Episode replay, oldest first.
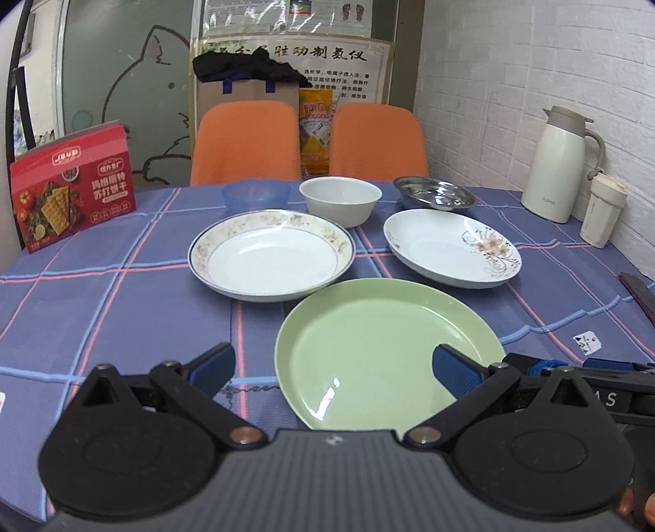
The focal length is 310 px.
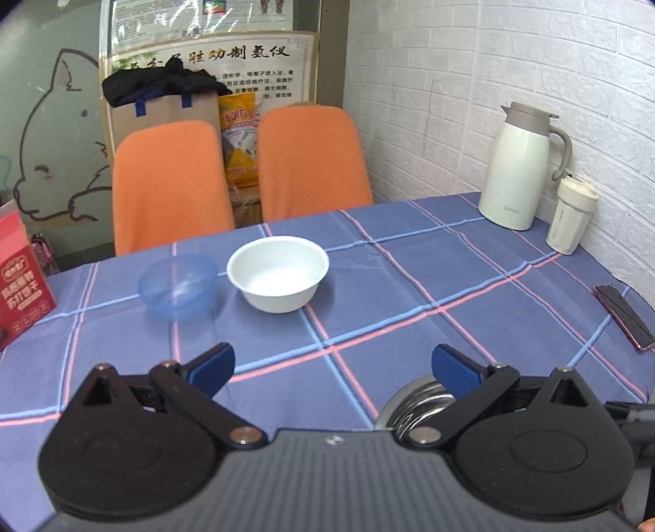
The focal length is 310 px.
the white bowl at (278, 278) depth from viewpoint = 0.388 m
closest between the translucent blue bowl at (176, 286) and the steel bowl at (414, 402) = the steel bowl
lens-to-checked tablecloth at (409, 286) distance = 0.397 m
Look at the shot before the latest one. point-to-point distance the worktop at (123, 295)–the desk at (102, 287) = 0.040 m
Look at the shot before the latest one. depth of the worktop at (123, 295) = 0.267 m
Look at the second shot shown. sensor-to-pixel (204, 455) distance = 0.050 m
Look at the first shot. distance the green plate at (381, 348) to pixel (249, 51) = 1.436 m
